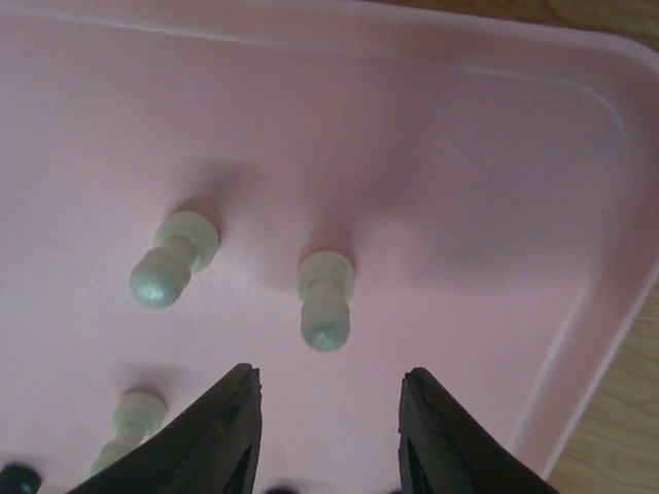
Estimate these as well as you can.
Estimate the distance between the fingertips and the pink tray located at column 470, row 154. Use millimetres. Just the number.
65
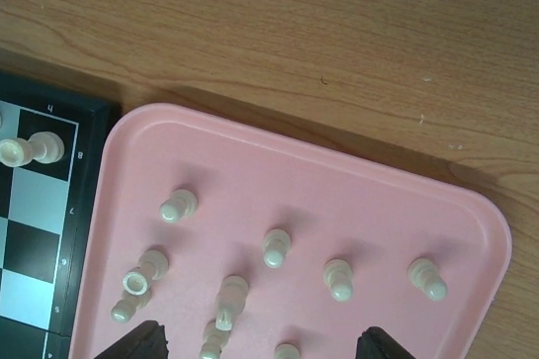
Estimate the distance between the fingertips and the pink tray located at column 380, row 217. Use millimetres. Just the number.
135
